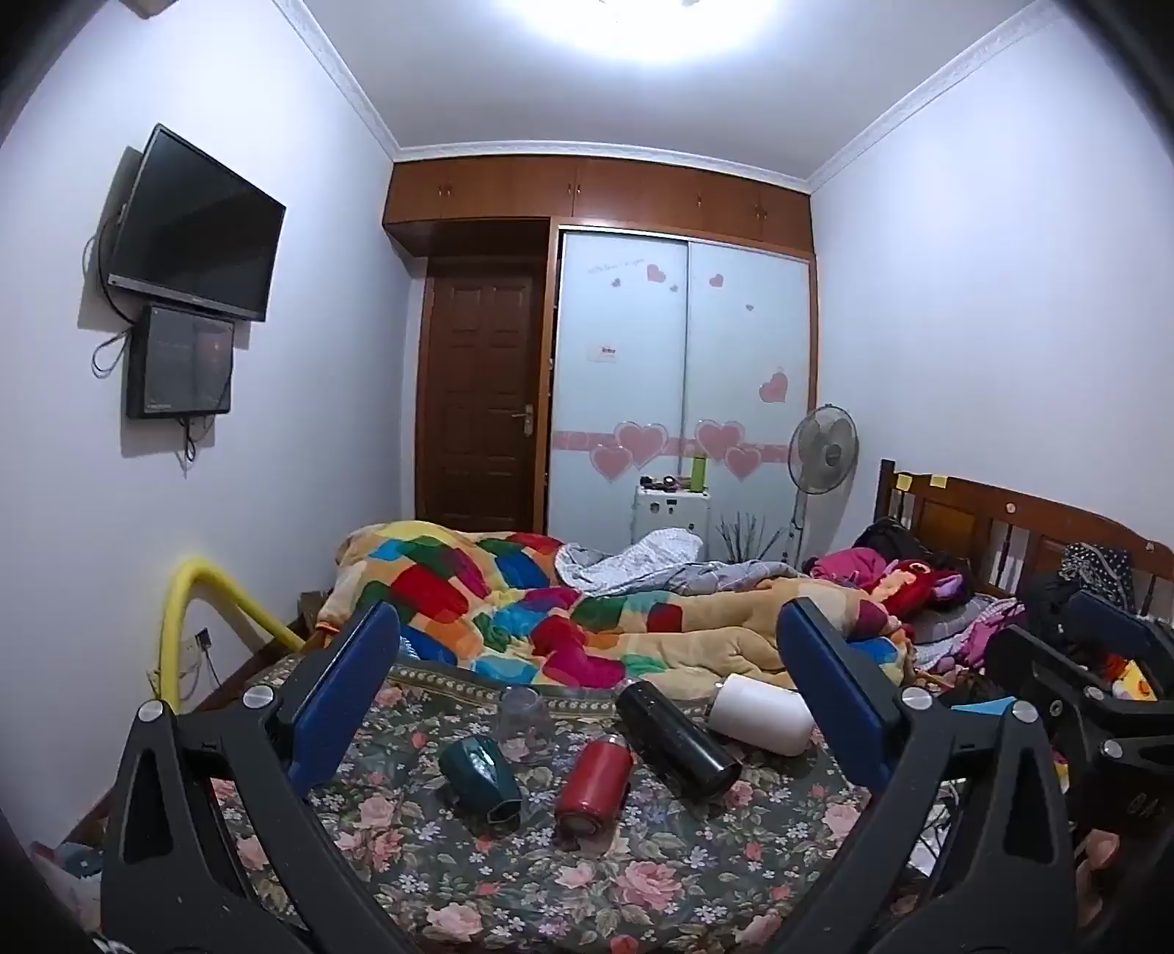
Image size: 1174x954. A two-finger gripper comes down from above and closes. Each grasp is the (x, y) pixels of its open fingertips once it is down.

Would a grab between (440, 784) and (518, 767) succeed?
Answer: Yes

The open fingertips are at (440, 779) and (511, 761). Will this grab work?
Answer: Yes

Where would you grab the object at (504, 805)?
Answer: [[448, 793], [520, 768]]

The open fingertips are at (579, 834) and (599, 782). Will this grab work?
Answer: No

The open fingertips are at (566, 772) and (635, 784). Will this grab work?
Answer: Yes

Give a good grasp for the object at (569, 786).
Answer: [[559, 784], [632, 800]]

